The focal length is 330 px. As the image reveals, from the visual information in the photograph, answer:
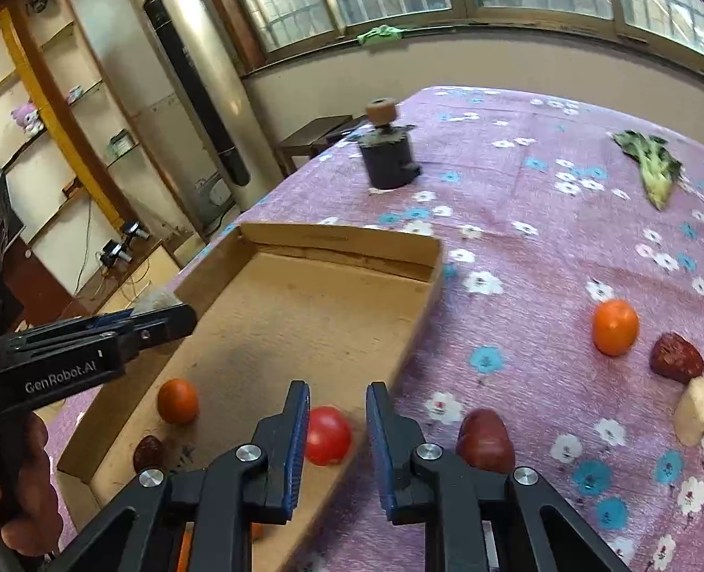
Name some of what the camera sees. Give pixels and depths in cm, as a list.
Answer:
- dark red date [485, 440]: 12.0 cm

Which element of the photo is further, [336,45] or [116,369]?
[336,45]

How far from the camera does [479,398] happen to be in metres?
0.16

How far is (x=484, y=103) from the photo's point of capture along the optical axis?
1.529ft

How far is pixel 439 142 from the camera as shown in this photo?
0.39m

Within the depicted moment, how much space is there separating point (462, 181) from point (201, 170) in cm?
205.5

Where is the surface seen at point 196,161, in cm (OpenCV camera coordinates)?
(-101.0, -83.8, 185.4)

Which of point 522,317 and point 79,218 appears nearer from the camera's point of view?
point 522,317

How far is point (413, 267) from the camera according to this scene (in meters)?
0.23

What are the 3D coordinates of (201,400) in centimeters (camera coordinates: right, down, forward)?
(-11.0, 8.3, 20.9)

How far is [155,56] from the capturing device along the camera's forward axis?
1.24 m

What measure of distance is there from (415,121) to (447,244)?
0.31m

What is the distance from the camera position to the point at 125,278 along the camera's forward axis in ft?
4.51

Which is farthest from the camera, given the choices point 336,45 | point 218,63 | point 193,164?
point 193,164

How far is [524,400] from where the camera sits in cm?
15.4

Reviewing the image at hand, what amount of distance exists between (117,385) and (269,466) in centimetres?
22.5

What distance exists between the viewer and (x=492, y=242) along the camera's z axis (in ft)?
0.80

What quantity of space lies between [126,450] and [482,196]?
38.9 cm
